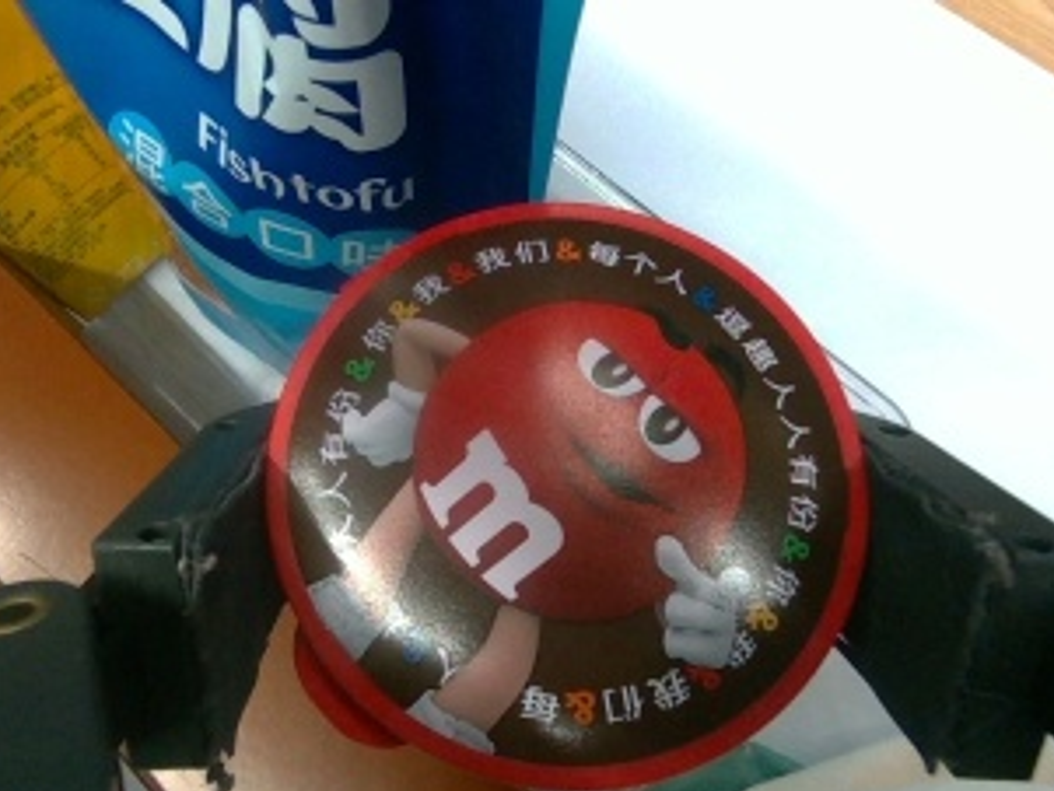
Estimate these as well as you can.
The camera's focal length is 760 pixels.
What does the red cartoon lid measure across? In mm, please. Answer in JSON. Answer: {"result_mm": 64}
Estimate depth: the red cartoon lid. In mm, please. Answer in JSON. Answer: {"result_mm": 81}
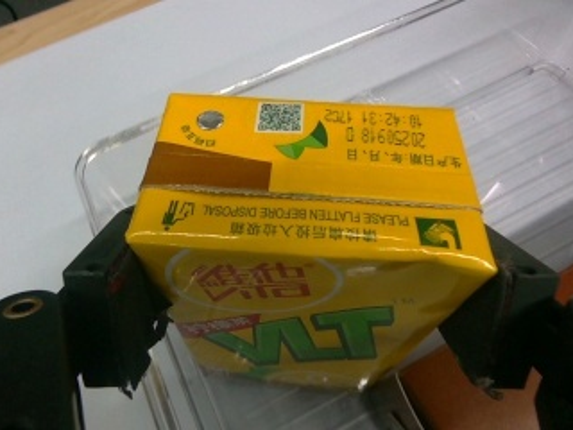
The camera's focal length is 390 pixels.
What does the yellow VLT lemon tea carton measure across? In mm, please. Answer in JSON. Answer: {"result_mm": 67}
Estimate depth: the yellow VLT lemon tea carton. In mm, please. Answer in JSON. Answer: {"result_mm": 72}
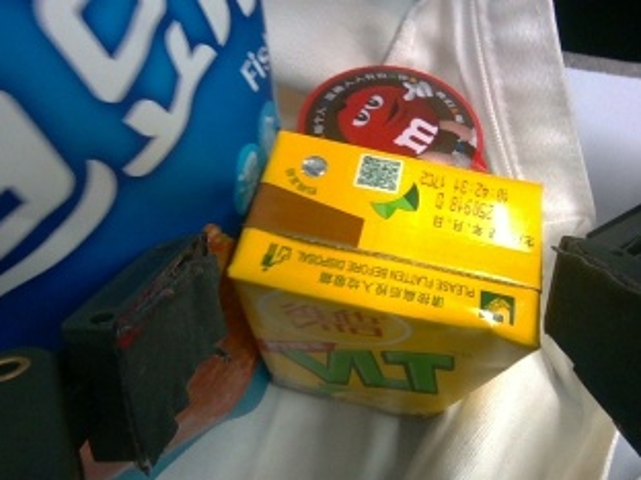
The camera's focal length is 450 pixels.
What does the yellow carton measure across? In mm, please. Answer in JSON. Answer: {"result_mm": 61}
Estimate depth: the yellow carton. In mm, please. Answer in JSON. Answer: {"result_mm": 90}
